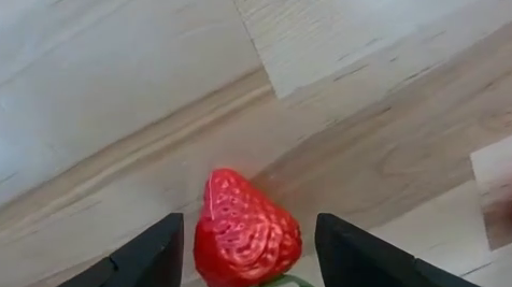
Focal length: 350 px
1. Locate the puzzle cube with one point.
Not in this picture.
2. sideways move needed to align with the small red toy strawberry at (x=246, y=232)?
Left by 0.4 centimetres.
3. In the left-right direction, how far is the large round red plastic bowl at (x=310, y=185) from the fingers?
Not in view.
